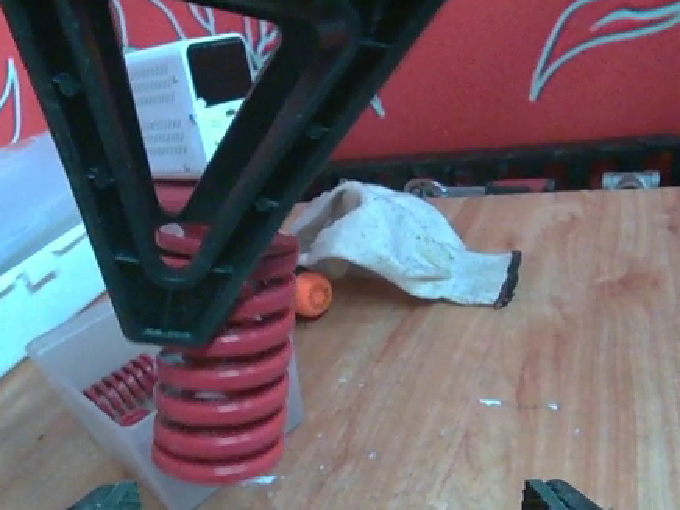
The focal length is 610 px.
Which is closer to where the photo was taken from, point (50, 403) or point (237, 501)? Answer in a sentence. Point (237, 501) sits closer.
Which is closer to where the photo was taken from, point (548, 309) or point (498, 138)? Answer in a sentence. Point (548, 309) sits closer.
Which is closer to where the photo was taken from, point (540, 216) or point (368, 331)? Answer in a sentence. Point (368, 331) sits closer.
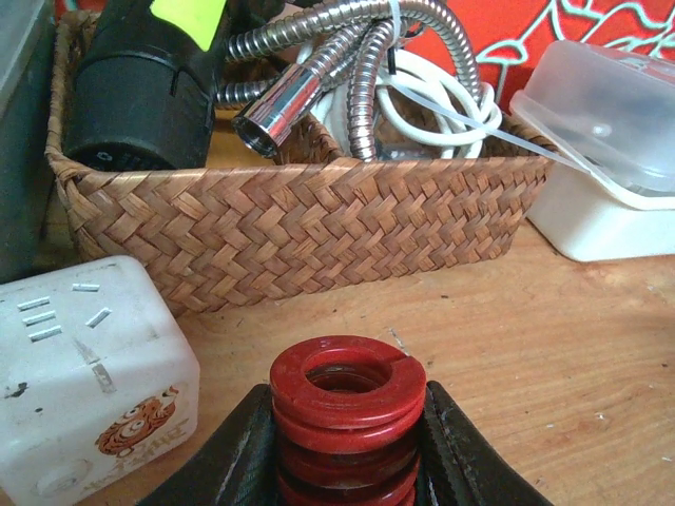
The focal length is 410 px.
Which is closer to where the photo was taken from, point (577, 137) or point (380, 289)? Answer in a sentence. Point (380, 289) sits closer.
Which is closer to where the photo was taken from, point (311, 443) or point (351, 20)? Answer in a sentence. Point (311, 443) sits closer.
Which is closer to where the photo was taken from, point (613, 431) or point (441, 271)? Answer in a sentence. Point (613, 431) sits closer.
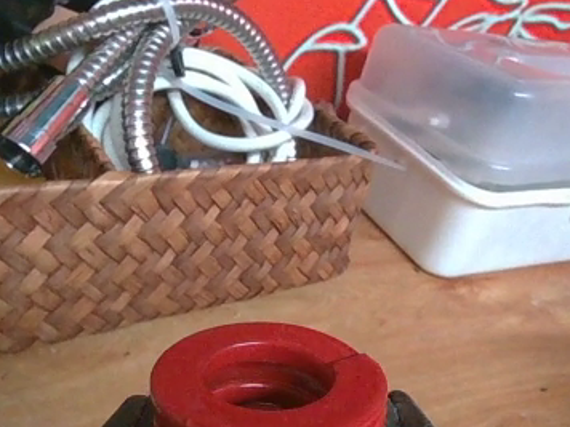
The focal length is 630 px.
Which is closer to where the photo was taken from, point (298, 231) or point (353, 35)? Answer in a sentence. Point (298, 231) sits closer.
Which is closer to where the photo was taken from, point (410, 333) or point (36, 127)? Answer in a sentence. Point (36, 127) sits closer.
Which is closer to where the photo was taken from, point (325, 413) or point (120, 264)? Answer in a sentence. Point (325, 413) sits closer.
